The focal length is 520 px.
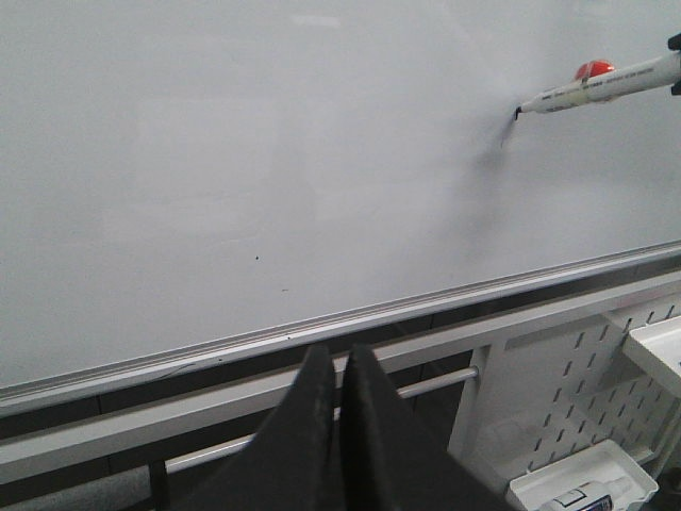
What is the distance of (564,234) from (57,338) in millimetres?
400

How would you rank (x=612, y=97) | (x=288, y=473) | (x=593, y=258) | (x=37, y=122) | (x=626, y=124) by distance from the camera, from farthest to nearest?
(x=593, y=258), (x=626, y=124), (x=612, y=97), (x=37, y=122), (x=288, y=473)

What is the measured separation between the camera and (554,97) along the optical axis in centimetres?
33.3

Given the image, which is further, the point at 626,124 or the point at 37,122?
the point at 626,124

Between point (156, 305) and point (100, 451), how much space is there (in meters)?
0.115

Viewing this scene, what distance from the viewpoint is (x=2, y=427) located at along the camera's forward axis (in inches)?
12.53

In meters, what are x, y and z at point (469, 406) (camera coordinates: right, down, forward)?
(0.129, 0.173, 0.531)

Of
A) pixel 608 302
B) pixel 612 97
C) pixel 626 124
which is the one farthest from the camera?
pixel 608 302

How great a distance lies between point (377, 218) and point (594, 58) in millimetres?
197

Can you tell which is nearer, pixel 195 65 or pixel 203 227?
pixel 195 65

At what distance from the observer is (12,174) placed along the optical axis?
9.90 inches

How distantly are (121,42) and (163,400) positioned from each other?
239mm

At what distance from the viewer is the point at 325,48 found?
289mm

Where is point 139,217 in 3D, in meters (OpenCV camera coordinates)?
(-0.110, -0.009, 0.288)

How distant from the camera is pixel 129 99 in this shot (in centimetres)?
25.8

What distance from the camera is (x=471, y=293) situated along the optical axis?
44.7 cm

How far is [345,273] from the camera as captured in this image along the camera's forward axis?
0.374 m

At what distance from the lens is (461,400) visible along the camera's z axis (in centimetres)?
53.8

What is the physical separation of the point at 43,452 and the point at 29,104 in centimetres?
21.8

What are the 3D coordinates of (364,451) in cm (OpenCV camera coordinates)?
(0.3, 3.3, 7.9)

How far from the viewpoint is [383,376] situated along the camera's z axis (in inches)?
3.81

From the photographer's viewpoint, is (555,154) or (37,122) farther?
(555,154)

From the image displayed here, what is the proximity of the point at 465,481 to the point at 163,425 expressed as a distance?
34.0 centimetres
